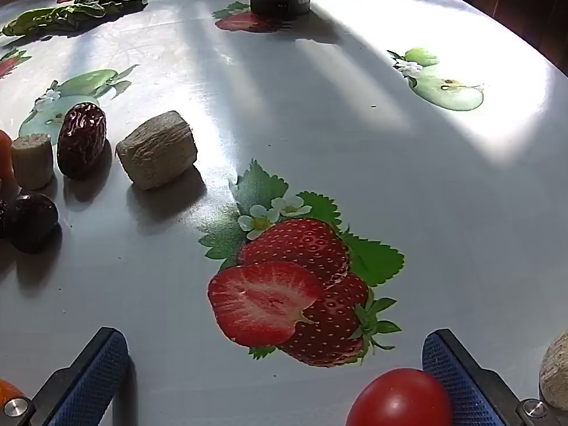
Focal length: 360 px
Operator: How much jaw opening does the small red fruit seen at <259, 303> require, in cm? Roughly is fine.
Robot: 4 centimeters.
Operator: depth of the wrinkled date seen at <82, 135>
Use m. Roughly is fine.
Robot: 0.15 meters.
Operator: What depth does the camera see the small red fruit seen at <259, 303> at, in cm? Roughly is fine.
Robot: 12 centimeters.
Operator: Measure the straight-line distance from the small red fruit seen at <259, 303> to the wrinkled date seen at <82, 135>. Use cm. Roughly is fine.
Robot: 11 centimeters.
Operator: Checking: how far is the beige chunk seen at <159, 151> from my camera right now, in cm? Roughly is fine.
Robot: 14 centimeters.
